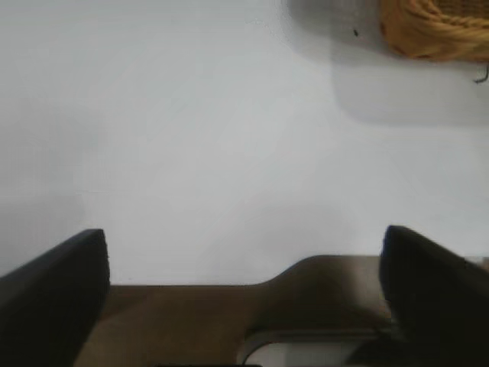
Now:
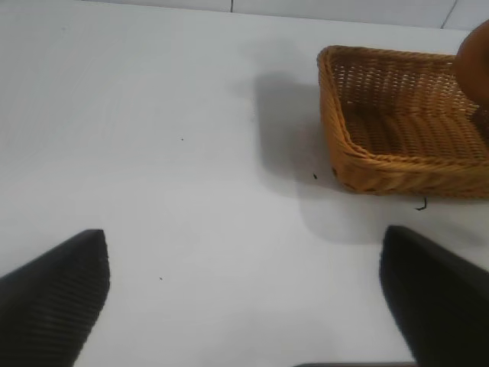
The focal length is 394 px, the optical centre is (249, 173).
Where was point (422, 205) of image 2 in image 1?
[483, 76]
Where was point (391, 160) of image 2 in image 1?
[469, 25]
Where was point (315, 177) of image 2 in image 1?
[355, 33]
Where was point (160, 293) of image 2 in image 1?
[165, 175]
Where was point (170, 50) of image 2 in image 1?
out of view
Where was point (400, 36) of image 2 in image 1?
out of view
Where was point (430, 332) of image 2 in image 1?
on the gripper
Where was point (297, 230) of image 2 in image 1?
[326, 105]
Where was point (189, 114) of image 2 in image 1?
out of view
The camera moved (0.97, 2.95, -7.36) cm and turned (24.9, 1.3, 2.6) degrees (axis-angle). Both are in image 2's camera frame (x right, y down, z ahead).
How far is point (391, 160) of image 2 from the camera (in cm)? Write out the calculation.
In image 1: (469, 25)
Lens distortion: small
Without the rotation = (469, 25) rotated by (-24.9, -1.3, -2.6) degrees = (441, 195)
Shift in x = 441 - 391 = 50 px
Pixels from centre = 441 - 249 = 192 px
Depth = (focal length * move right - pixels from centre * move ahead) / shift = (394 * 0.97 - 192 * (-7.36)) / 50 = (382.18 - (-1413.12)) / 50 = 1795.3 / 50 = 35.9 cm
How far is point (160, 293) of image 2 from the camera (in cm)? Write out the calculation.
In image 1: (165, 175)
Lens distortion: small
Without the rotation = (165, 175) rotated by (-24.9, -1.3, -2.6) degrees = (150, 364)
Shift in y = 364 - 293 = 71 px
Pixels from centre = 364 - 173 = 191 px
Depth = (focal length * move down - pixels from centre * move ahead) / shift = (394 * 2.95 - 191 * (-7.36)) / 71 = (1162.3 - (-1405.76)) / 71 = 2568.06 / 71 = 36.2 cm
